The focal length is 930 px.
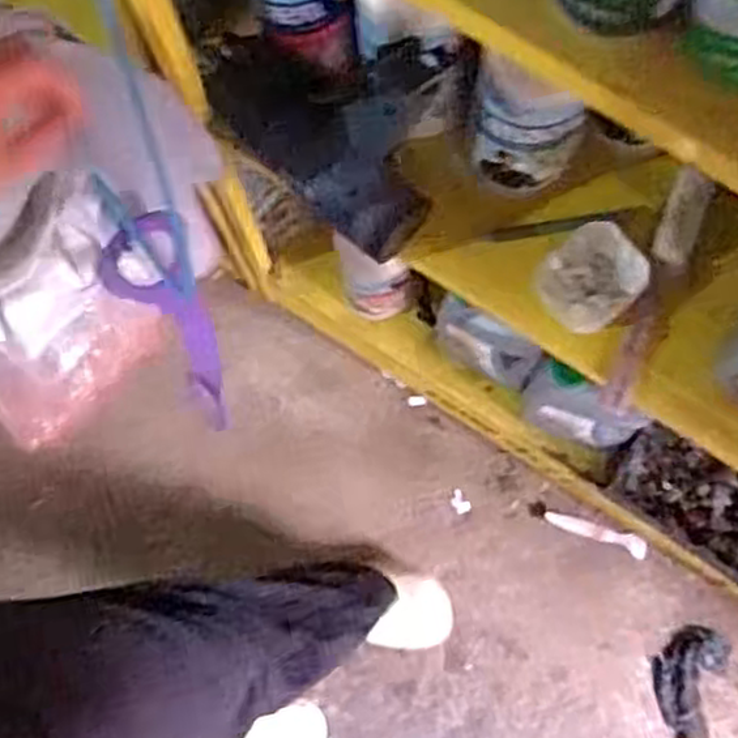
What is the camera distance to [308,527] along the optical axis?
1.364m

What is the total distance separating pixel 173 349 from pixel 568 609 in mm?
687

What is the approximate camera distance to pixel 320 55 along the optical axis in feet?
2.523

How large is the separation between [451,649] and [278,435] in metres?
0.396

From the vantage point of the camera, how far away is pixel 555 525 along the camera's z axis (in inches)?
52.20

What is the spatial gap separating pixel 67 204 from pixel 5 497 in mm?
834

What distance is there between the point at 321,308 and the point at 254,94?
0.492m

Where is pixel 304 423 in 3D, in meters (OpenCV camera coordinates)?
(-0.095, 0.081, 1.399)

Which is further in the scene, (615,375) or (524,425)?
(524,425)

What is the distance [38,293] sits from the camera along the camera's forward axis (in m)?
0.839

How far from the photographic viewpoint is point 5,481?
4.661 ft

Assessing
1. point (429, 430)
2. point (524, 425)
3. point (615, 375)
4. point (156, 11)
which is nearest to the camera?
point (156, 11)

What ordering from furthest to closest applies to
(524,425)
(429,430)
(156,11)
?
(429,430) → (524,425) → (156,11)

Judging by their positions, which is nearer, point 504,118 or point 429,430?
point 504,118

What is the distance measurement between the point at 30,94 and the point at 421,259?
40.3cm

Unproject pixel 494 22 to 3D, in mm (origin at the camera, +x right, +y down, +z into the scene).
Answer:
(60, -164, 438)

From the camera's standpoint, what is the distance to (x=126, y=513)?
1.375 meters

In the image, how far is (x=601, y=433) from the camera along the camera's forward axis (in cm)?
113.4

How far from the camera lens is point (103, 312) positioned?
1.365 m

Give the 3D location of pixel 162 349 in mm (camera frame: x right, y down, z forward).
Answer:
(-310, -30, 1411)

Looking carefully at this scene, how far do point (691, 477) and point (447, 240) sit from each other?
538mm

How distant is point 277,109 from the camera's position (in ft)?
2.588

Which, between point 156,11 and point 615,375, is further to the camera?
point 615,375
